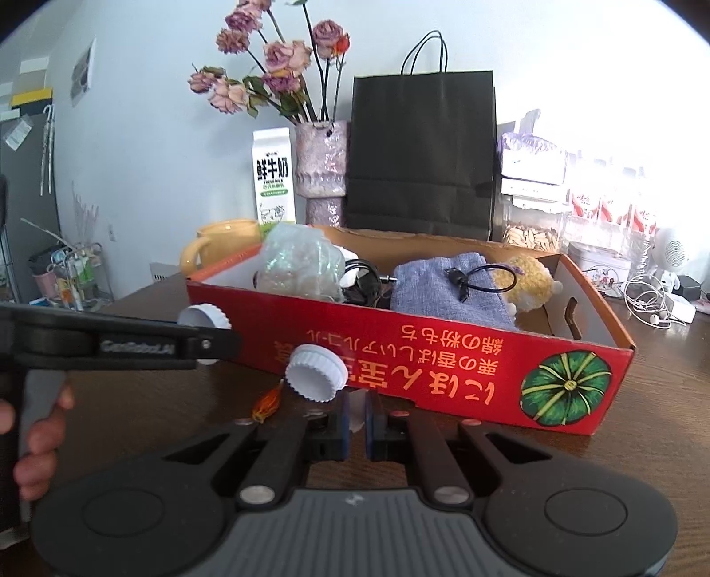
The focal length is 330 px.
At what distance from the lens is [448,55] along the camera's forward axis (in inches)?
18.08

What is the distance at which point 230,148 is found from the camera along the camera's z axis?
2.537ft

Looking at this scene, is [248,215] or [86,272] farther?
[86,272]

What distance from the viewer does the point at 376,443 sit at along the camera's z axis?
0.090 meters

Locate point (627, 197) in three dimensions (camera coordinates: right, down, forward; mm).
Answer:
(478, -217, 403)

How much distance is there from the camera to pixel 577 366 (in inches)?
6.25

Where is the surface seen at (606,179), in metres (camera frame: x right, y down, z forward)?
(0.441, -0.249, 0.417)

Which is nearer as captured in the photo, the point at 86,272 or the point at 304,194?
the point at 304,194

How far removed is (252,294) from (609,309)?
0.845 feet

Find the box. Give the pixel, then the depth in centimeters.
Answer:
[422,355], 19.3 centimeters

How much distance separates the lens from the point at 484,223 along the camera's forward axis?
47.9cm

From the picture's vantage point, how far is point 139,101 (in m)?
0.844

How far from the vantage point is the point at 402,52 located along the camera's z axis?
48.9cm

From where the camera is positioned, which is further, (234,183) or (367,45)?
(234,183)

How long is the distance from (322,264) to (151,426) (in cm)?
16.6

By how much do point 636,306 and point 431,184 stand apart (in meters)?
0.381

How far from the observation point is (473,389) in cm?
19.2

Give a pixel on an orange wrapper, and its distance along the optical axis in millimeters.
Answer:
(266, 401), 207 millimeters

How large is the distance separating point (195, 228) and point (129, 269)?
2.061 feet

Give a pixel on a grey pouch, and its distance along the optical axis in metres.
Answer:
(448, 289), 0.267 metres
